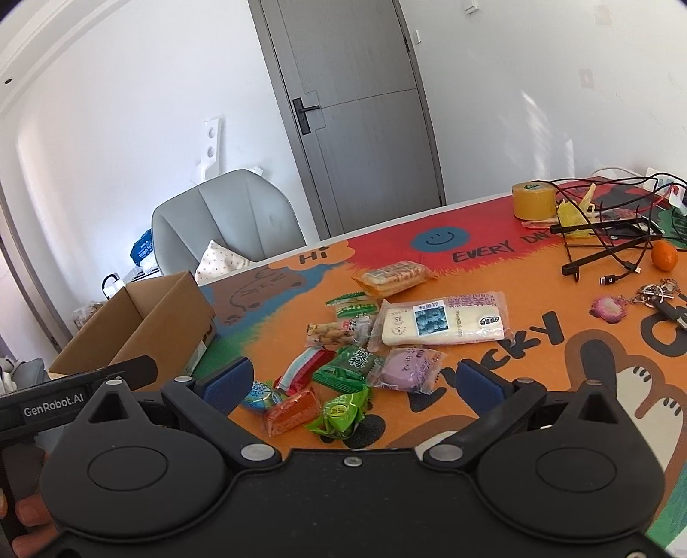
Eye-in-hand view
Checking point <384, 127> against point <448, 348>, the farther from the camera turns out to be point <384, 127>.
In terms of distance to the camera, between point <288, 412> and point <568, 262> the larger belongs to point <568, 262>.
From where the picture was taken, point <436, 89> is about 150.4 cm away.
The camera depth at point <207, 265> is 88.1 cm.
The picture puts point <400, 66> at a depth of 159.5 cm.
The distance from point <400, 66> to point <207, 265> is 160.6 cm.
distance from point <288, 412> to point <568, 262> is roughly 37.1 cm
